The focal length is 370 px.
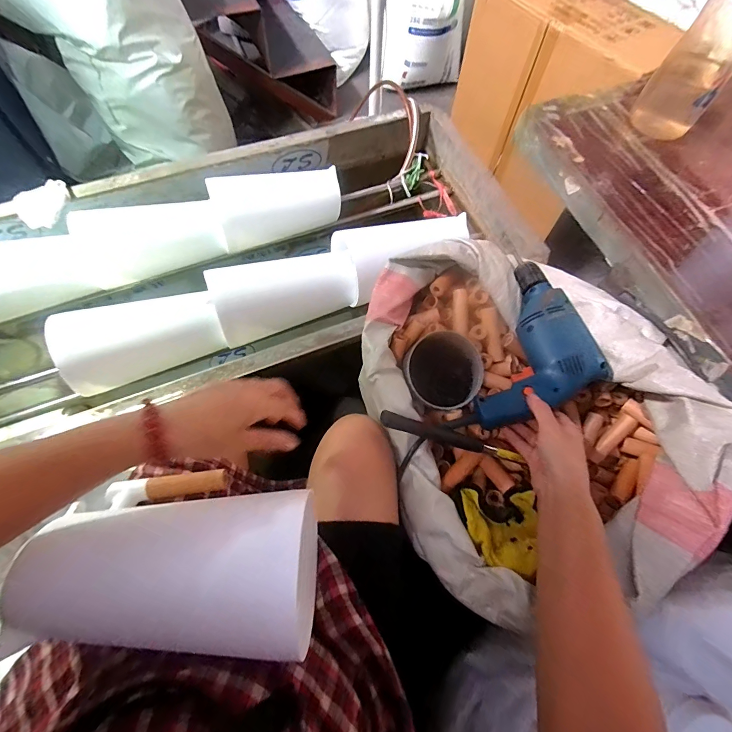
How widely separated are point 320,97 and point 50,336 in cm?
146.8

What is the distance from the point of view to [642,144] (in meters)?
0.583

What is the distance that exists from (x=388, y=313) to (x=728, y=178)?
56.2 centimetres

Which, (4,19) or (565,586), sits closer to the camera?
(565,586)

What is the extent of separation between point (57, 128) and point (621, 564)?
1512 mm

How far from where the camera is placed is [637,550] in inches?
16.06

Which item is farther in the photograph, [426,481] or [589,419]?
[589,419]

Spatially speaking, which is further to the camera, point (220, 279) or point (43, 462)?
point (220, 279)

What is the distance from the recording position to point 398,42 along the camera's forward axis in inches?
57.72

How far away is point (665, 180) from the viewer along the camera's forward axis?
21.86 inches

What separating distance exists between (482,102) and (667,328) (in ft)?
2.551

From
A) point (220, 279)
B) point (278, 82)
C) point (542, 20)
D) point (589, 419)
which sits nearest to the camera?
point (589, 419)

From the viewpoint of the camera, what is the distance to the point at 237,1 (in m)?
1.194

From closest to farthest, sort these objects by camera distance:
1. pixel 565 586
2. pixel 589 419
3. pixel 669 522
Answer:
1. pixel 565 586
2. pixel 669 522
3. pixel 589 419

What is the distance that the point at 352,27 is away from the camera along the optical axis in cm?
156.6

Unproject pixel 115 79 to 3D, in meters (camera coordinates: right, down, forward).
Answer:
(-0.616, -0.704, 0.919)

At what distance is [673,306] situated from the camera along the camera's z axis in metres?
0.492

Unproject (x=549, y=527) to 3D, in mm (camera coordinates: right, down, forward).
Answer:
(183, 161, 375)

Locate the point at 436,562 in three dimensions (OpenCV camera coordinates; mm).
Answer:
(81, 225, 430)

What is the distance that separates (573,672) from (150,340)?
61.9 centimetres

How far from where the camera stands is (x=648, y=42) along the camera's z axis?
73.0 centimetres

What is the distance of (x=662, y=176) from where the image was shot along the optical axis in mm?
559

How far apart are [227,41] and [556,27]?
1.602 meters
